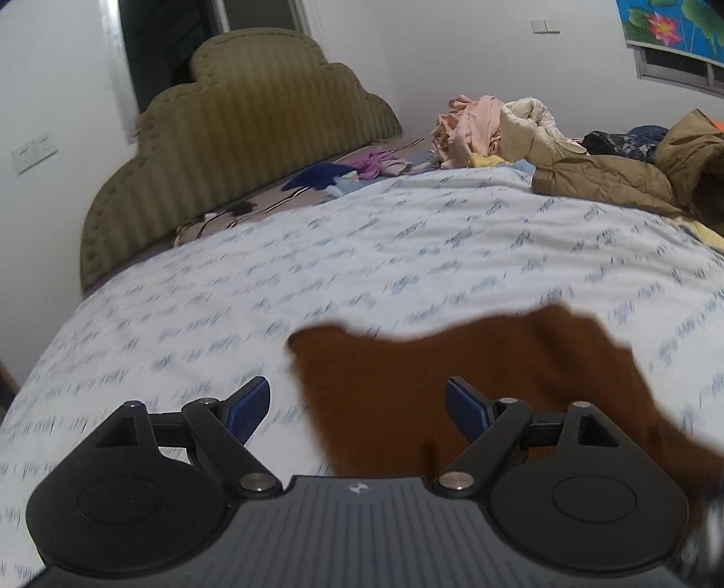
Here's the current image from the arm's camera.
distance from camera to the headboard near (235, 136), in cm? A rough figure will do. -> 124 centimeters
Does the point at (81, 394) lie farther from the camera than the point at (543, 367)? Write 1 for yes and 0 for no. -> 1
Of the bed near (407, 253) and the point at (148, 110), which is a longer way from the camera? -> The point at (148, 110)
